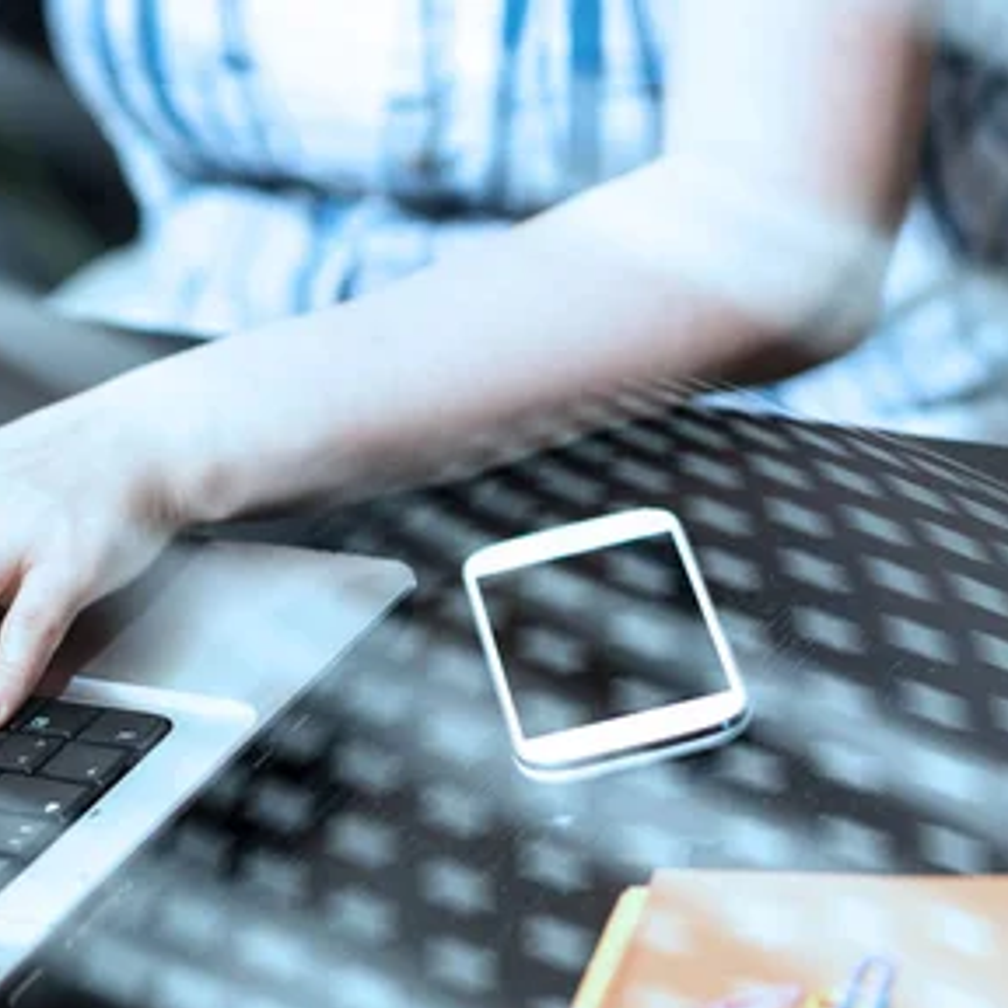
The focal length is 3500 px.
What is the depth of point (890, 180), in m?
1.64
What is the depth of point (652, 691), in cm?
130.7
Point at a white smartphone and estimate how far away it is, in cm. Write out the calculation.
Pixel: (603, 645)
Edges: (505, 544), (701, 747)
Size in pixels = sqrt((701 - 505)**2 + (747 - 544)**2) = 282 px
True size ~ 10.8 cm
Distance = focal length * true size / size in pixels = 3500 * 10.8 / 282 = 134.0 cm
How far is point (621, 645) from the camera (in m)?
1.34
